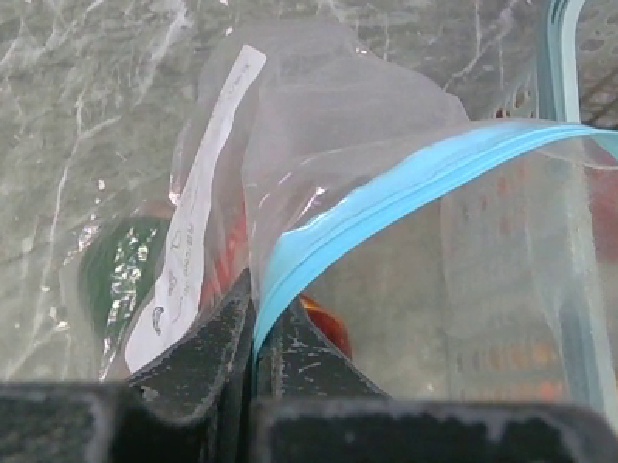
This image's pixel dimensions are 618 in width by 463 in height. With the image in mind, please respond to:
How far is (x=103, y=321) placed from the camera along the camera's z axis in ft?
1.147

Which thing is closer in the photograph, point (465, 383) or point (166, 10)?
point (465, 383)

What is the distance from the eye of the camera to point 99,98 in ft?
1.271

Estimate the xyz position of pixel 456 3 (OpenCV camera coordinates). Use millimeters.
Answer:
(119, -184, 486)

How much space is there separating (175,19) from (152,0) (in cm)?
2.1

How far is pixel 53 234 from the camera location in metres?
0.358

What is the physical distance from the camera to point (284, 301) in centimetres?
11.7

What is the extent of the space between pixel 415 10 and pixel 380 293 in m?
0.230

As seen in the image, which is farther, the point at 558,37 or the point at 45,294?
the point at 45,294

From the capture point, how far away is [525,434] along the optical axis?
35 mm

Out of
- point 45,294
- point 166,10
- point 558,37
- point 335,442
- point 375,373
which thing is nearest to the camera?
point 335,442

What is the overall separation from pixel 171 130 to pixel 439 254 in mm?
198

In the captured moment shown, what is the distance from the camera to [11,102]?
1.219ft

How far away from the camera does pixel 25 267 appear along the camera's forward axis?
1.144 ft

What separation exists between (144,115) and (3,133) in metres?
0.086

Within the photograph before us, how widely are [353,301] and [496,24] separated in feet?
0.867

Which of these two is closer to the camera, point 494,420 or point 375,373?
point 494,420

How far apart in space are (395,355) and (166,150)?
0.648ft

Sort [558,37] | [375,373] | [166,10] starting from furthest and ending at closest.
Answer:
[166,10] > [375,373] > [558,37]

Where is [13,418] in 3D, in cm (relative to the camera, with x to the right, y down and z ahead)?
(-1.8, 1.1, 3.6)

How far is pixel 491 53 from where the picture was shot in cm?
48.1

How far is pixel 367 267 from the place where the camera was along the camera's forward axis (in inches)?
15.88

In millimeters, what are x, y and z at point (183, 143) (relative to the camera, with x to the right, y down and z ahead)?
(-80, -56, 383)
